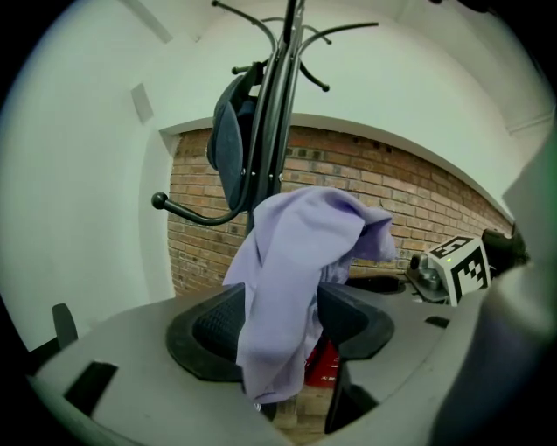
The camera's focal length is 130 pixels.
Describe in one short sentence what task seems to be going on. A gripper seems to be hanging a purple cloth on a rack or taking it off.
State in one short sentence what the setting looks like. It is an indoor space with white walls and an exposed brick section.
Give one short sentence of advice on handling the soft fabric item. Grip the purple cloth firmly and keep it from snagging on the rack's hooks.
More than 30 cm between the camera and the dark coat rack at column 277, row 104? No.
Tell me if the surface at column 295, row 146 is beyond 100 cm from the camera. No.
